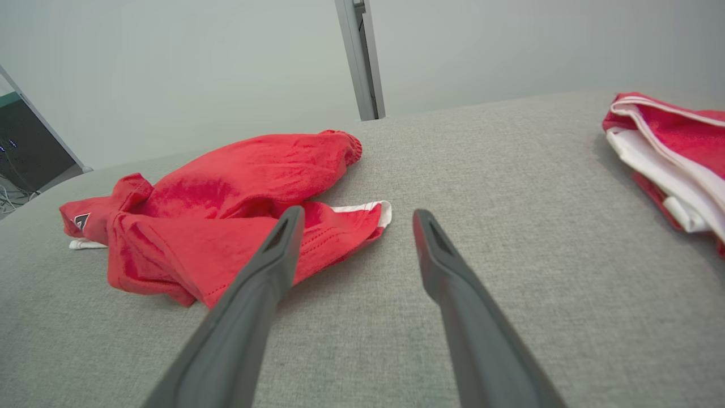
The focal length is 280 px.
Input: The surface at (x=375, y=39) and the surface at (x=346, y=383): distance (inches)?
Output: 24.6 in
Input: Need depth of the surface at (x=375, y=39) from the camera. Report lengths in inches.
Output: 23.0 in
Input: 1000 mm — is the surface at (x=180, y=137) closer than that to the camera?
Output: yes
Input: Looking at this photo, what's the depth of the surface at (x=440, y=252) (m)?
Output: 0.086 m
